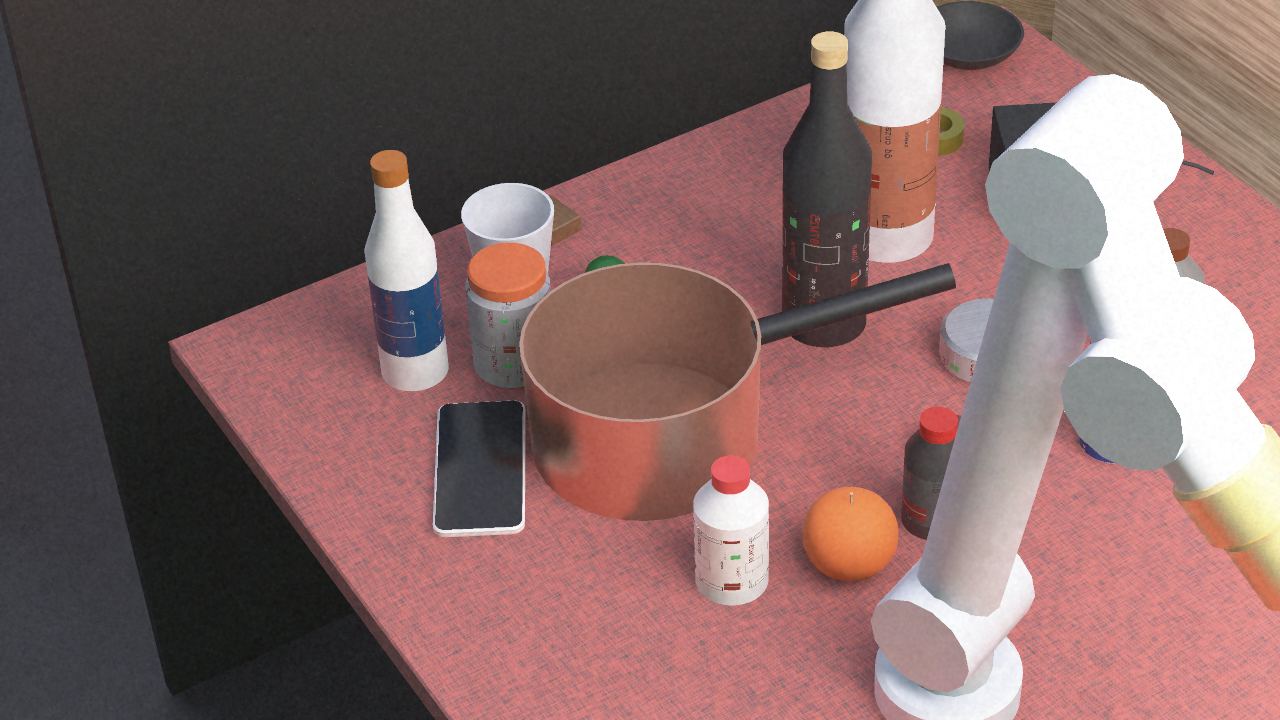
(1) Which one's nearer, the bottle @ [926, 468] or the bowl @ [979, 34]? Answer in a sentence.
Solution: It looks like the bottle is nearer.
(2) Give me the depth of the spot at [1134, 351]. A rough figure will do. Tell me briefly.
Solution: 1.5 metres.
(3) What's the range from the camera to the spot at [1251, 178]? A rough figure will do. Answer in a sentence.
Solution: I'd estimate 2.5 metres.
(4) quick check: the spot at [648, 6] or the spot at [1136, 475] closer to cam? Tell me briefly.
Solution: The spot at [1136, 475], by the look of it.
